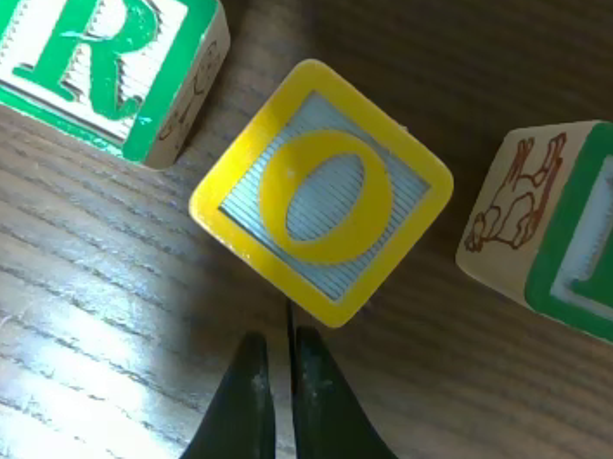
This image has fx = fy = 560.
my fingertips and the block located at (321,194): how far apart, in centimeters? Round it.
4

